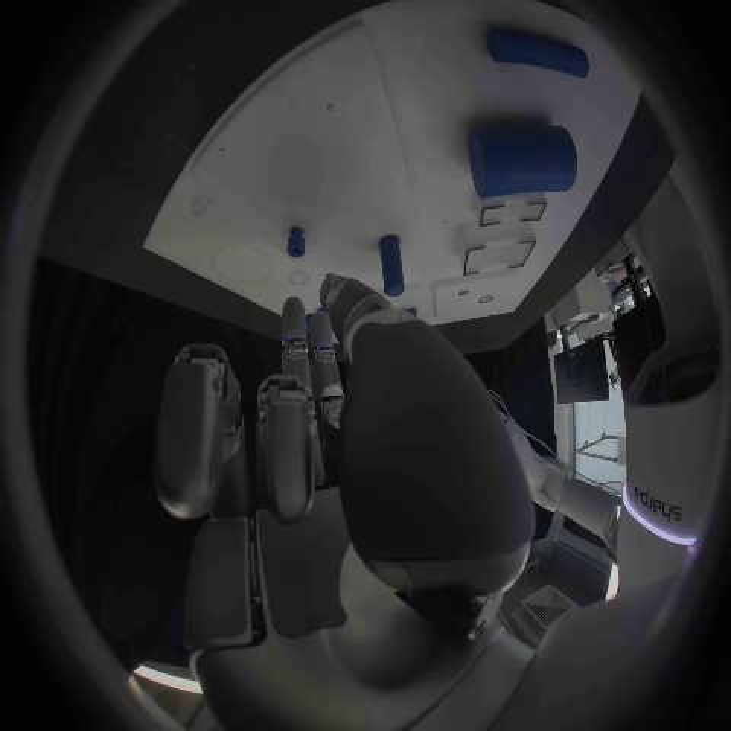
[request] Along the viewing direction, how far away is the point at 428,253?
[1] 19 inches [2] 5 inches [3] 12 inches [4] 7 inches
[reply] 4
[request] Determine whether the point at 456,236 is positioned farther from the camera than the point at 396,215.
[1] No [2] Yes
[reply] 2
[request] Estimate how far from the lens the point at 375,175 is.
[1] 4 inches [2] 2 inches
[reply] 1
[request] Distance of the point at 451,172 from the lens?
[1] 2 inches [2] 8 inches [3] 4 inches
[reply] 3
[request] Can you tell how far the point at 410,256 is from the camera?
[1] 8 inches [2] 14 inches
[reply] 1
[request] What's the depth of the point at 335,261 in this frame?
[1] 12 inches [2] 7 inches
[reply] 2
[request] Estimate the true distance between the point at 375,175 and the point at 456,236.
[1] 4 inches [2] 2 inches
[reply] 1
